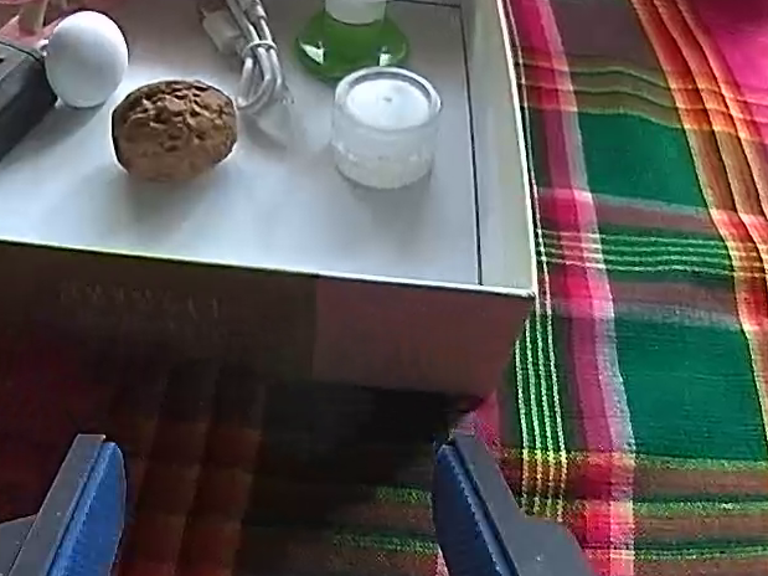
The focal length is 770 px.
<question>What is the distance between the camera and the small white ball at x=87, y=55, in cm? Return JSON.</question>
<answer>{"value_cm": 19.4}</answer>
<question>What's the length of the vector from the walnut at x=176, y=127 to the small white ball at x=87, y=55, in cm? Return JSON.</question>
<answer>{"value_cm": 4.4}</answer>
<question>How much is the width of the walnut at x=176, y=127, in cm? Return JSON.</question>
<answer>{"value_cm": 2.9}</answer>
